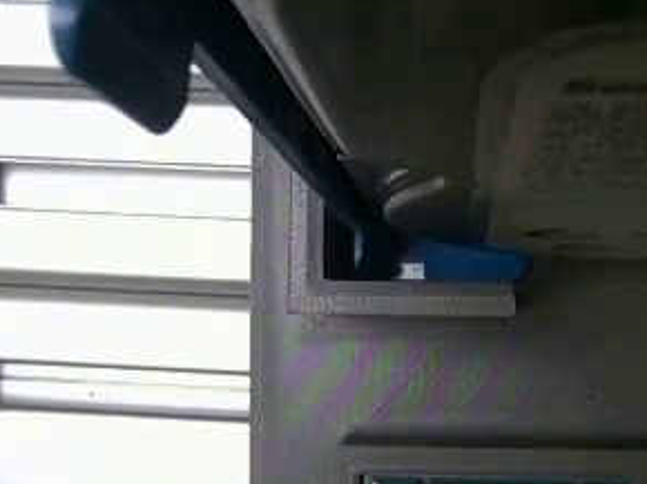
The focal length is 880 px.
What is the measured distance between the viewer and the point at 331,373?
16.4 centimetres

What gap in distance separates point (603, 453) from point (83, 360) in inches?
4.06

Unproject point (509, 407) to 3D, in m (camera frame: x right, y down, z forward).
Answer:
(0.034, 0.031, 0.158)

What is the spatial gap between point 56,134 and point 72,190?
0.037 feet

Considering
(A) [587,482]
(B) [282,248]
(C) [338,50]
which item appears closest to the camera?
(C) [338,50]

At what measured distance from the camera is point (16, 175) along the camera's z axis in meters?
0.186

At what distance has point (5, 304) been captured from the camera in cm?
18.4

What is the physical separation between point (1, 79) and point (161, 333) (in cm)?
6.0

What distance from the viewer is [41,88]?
0.185 m

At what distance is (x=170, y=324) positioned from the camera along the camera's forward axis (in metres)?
0.178

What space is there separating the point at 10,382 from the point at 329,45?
0.513ft

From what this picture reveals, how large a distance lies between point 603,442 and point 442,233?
62 millimetres

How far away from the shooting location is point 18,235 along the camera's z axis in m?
0.185

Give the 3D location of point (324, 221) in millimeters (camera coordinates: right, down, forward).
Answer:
(0, -3, 128)

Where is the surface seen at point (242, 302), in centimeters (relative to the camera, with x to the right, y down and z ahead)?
(-1.6, 1.2, 17.5)

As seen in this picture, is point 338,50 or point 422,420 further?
point 422,420

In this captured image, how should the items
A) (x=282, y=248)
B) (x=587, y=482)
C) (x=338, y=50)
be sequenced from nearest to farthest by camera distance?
(x=338, y=50), (x=587, y=482), (x=282, y=248)

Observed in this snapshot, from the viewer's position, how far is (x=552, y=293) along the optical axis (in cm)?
15.9

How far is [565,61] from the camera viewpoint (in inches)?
1.84

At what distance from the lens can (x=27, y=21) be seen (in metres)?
0.187

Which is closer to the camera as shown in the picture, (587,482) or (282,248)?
(587,482)

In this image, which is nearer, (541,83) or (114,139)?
(541,83)

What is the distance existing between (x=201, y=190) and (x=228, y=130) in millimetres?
13
